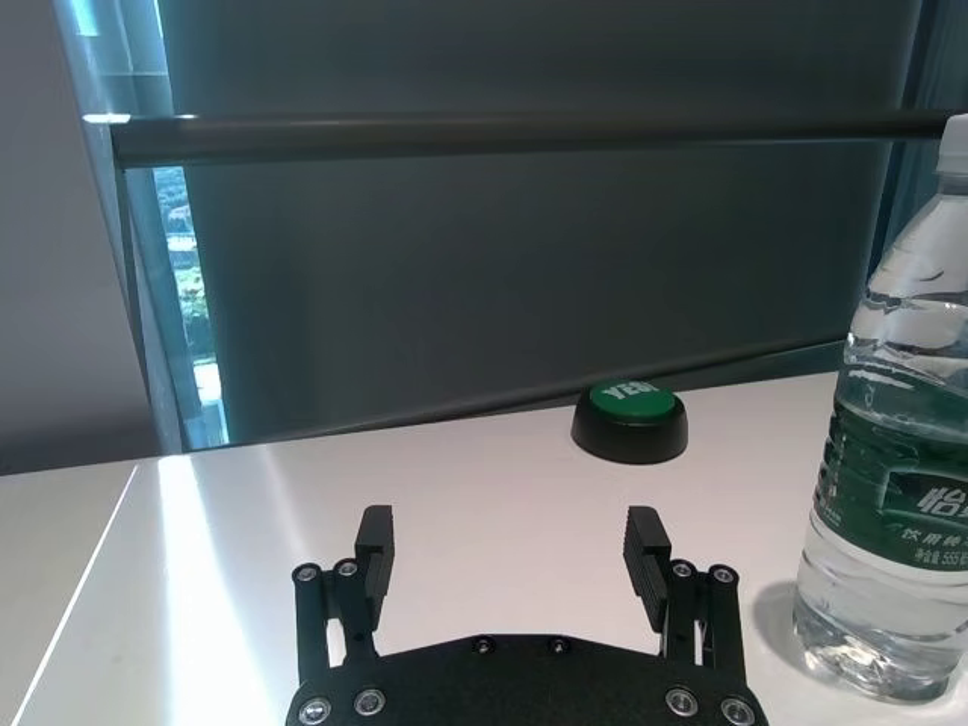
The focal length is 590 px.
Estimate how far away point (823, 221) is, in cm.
126.0
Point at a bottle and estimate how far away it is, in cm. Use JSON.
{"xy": [882, 581], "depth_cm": 23.3}
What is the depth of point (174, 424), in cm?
61.5
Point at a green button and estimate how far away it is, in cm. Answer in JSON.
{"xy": [632, 400], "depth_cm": 44.3}
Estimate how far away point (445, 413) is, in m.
0.80
